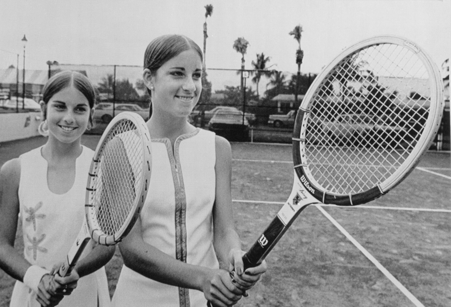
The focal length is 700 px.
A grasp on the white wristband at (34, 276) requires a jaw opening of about 0.07 m.
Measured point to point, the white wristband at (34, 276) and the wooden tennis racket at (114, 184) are 0.36 m apart.
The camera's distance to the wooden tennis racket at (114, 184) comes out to 2.00 m.
